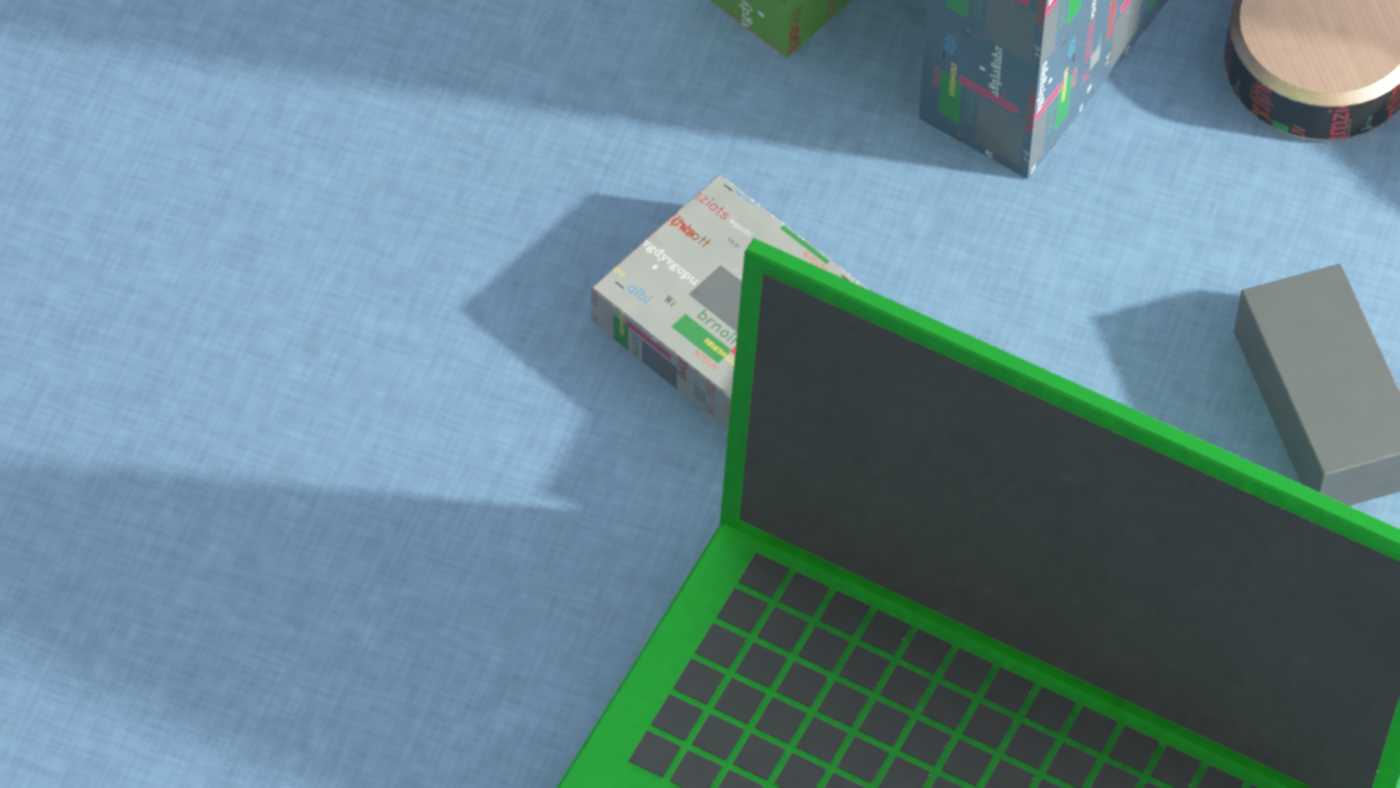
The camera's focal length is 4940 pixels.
viewer distance to the block at pixel (1324, 383) (m): 2.1
pixel (1231, 636) depth from viewpoint (m): 2.0
pixel (420, 190) camera distance (m): 2.2
